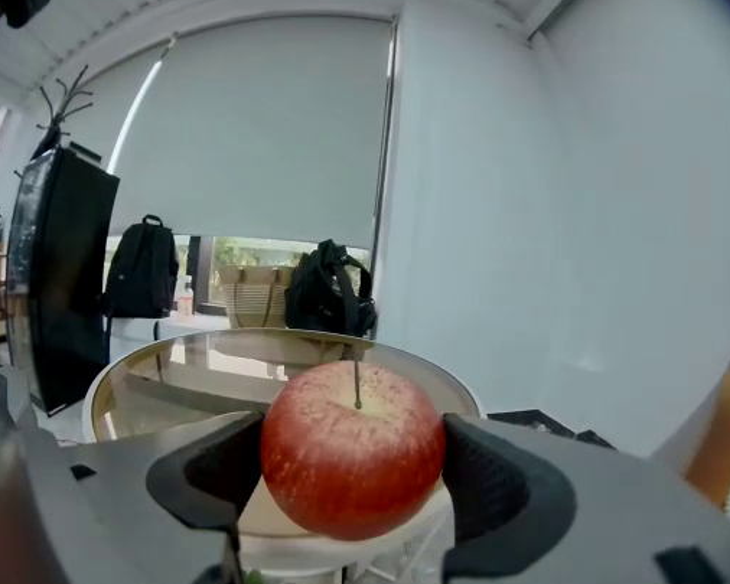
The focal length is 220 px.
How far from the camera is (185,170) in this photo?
0.889 meters

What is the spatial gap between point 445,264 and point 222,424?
2.896 feet

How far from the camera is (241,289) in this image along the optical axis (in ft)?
2.607

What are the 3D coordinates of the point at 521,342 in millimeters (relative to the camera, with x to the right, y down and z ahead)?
(747, 227, 909)

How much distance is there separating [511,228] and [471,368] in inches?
25.57

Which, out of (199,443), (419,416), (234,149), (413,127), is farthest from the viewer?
(234,149)

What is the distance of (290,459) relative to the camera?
0.055m

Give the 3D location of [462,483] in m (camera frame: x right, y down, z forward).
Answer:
(0.037, 0.069, 0.060)

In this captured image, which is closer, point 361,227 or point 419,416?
point 419,416

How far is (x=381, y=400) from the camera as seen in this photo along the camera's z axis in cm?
7.5

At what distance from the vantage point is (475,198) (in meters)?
0.860

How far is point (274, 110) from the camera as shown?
0.947 m

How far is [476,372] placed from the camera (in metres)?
0.882

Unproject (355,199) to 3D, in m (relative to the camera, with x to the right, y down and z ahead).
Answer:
(-0.041, -0.446, 1.017)

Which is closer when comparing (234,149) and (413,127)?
(413,127)

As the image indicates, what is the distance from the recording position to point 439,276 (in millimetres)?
843

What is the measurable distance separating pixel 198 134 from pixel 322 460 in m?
1.556

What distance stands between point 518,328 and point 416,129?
0.991 meters

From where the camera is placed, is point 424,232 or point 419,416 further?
point 424,232

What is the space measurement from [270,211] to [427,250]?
73.7cm

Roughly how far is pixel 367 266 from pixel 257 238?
545mm

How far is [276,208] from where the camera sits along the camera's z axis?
0.965 meters

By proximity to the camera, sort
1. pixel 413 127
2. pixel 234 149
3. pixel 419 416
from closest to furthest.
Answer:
pixel 419 416
pixel 413 127
pixel 234 149
